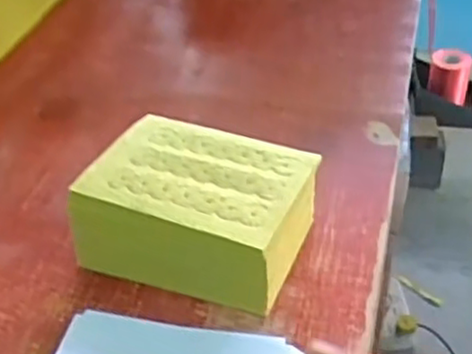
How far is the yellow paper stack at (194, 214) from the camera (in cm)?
55.4
